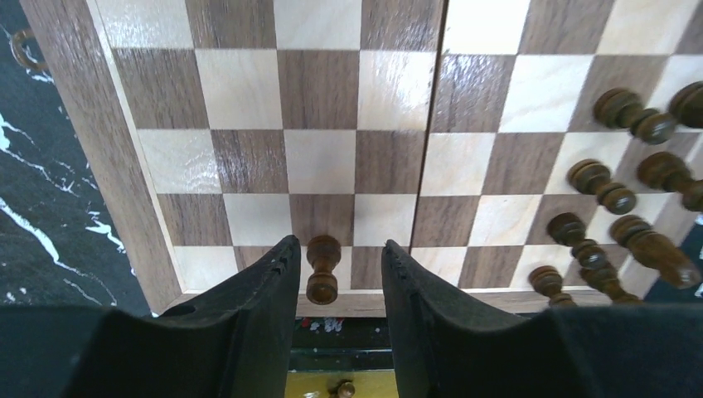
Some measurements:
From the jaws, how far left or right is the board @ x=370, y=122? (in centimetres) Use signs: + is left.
-1.2
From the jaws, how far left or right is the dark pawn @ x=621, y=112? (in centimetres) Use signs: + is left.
-10.7
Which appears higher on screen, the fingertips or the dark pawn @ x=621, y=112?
the dark pawn @ x=621, y=112
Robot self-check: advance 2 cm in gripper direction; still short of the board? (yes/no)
yes
